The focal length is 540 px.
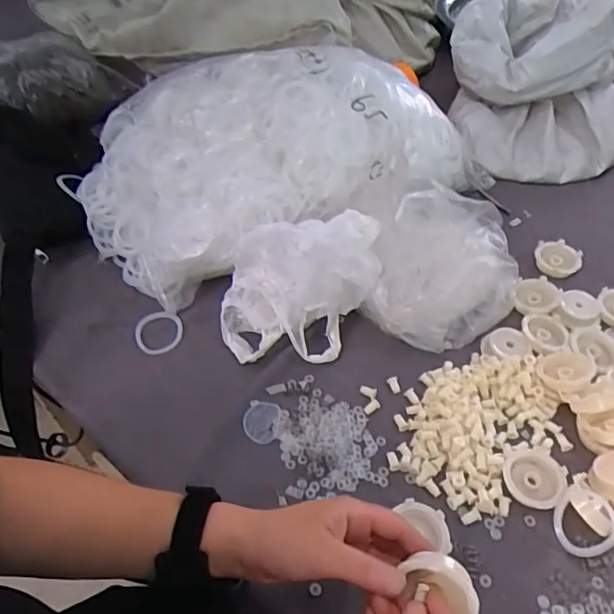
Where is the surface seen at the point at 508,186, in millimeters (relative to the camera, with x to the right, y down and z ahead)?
(293, -174, 778)

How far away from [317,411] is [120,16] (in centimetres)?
75.6

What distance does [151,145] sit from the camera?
2.216 feet

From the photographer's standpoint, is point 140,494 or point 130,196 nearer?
point 140,494

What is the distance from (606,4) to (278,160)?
49.7 centimetres

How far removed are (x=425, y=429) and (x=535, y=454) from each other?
0.104 m

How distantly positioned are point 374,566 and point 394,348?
28.3 cm

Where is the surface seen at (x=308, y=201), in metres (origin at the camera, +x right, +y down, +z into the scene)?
(0.002, -0.124, 0.627)

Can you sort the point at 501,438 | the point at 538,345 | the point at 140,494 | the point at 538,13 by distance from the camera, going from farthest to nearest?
1. the point at 538,13
2. the point at 538,345
3. the point at 501,438
4. the point at 140,494

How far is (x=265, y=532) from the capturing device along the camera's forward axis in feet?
1.154

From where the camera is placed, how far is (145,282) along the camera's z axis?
0.639 m

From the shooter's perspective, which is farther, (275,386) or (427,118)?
(427,118)

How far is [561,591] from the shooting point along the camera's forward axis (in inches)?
17.05

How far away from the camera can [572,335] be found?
1.953ft

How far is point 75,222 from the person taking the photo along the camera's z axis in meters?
0.677

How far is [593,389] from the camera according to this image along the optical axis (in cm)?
52.6

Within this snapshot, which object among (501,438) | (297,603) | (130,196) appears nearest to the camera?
(297,603)

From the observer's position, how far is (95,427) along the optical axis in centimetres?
52.8

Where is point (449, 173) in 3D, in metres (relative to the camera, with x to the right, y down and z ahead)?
(0.188, -0.176, 0.709)

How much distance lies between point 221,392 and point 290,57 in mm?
402

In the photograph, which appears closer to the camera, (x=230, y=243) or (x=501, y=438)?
(x=501, y=438)

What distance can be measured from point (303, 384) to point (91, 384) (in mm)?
220

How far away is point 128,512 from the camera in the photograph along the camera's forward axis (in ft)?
1.219
